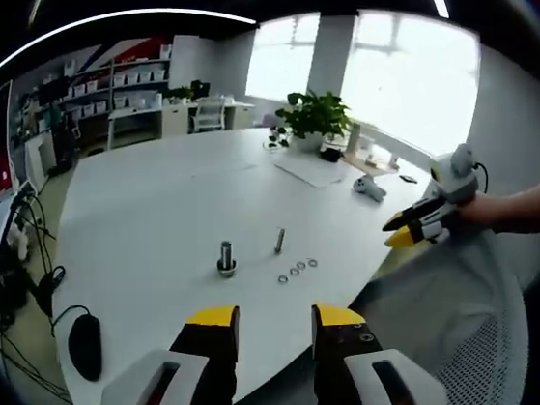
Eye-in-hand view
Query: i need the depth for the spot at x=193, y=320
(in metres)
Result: 0.080
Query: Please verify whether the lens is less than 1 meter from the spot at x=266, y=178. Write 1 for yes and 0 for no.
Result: 1
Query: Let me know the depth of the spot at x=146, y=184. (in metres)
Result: 0.591
